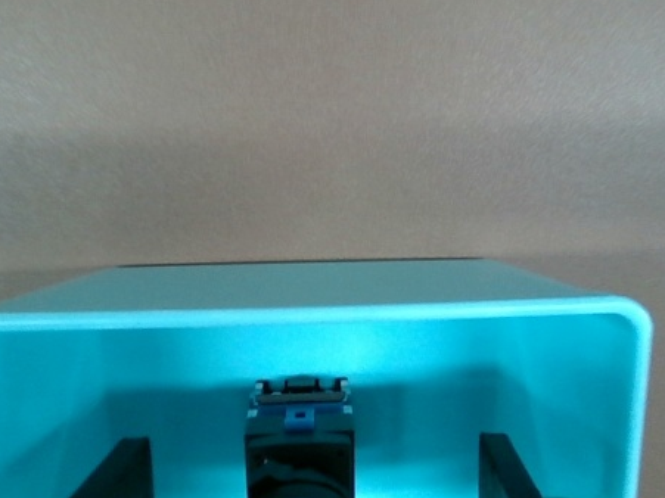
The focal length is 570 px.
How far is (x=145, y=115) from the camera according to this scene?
0.17 meters

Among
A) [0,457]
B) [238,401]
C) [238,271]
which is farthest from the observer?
[238,401]

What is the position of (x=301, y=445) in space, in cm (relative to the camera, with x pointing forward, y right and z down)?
(14.3, -0.8, 4.9)

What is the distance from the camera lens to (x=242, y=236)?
0.578 feet

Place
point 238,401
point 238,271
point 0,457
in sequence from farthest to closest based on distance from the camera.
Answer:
1. point 238,401
2. point 238,271
3. point 0,457

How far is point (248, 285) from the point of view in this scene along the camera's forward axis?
13.7cm

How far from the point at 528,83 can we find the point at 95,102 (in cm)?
12.9

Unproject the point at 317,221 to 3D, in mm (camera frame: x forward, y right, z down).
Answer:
(176, -4, -8)

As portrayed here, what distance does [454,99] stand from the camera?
0.17 m

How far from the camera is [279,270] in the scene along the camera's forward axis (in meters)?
0.16

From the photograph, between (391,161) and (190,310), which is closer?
(190,310)

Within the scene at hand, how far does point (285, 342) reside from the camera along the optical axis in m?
0.18

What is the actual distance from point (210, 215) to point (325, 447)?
76 millimetres

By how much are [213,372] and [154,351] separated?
0.064 ft

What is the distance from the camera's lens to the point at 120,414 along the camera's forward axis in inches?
7.30

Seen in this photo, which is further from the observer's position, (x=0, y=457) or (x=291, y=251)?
(x=291, y=251)

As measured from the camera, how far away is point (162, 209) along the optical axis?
0.569 feet

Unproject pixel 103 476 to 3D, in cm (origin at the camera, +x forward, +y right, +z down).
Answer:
(13.2, -5.2, 5.2)

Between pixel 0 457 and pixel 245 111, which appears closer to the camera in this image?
pixel 0 457

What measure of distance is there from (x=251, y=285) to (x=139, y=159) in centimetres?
6.1

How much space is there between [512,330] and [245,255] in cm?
8.6

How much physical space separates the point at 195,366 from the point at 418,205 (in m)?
0.09

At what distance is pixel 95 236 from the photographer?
0.571 feet
